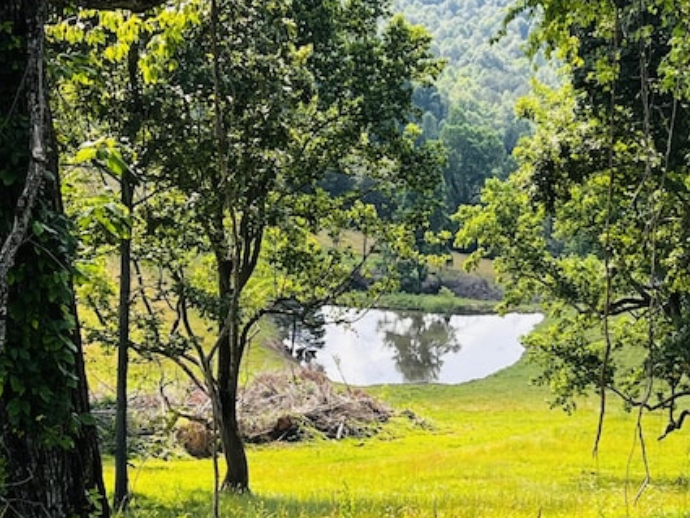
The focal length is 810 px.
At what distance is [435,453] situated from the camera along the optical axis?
2656 centimetres

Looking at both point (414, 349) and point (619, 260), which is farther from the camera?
point (414, 349)

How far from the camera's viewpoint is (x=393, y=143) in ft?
50.0

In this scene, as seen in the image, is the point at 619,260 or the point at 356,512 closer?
the point at 356,512

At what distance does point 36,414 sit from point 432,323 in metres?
61.6

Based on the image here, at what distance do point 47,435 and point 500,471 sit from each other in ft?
64.2

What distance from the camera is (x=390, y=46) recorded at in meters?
15.5

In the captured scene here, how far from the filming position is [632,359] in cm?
3851

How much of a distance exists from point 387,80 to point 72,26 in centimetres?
955

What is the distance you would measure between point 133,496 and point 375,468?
10.5m

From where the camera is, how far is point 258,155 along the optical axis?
42.1 ft

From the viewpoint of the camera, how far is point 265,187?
1362cm

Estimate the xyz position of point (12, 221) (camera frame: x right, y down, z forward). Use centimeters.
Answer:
(-175, -19, 441)

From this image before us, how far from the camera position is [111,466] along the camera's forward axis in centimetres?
2482

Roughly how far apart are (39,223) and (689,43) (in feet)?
25.5

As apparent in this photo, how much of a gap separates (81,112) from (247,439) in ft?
64.0

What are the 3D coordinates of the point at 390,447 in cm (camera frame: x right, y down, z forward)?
(167, 692, 2942)

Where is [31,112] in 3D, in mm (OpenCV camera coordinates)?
(-1547, -718, 4176)

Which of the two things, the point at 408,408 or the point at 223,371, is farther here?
the point at 408,408

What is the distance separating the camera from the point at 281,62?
1300cm

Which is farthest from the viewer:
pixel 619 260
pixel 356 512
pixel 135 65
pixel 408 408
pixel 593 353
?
pixel 408 408

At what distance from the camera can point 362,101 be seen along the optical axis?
14887 mm

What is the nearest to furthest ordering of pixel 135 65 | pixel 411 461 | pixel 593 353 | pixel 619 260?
pixel 135 65 → pixel 619 260 → pixel 593 353 → pixel 411 461
